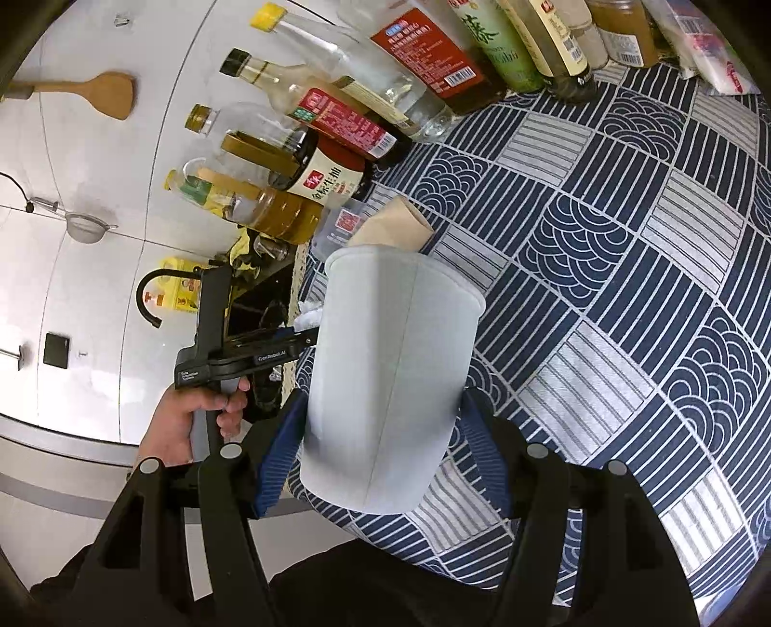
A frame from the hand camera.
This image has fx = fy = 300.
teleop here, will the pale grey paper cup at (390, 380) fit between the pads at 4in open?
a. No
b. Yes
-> b. Yes
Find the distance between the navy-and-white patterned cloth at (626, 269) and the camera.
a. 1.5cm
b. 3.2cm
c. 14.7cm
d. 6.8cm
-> c. 14.7cm
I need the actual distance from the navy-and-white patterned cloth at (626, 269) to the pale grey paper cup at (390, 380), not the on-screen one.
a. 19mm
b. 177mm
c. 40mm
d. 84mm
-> b. 177mm
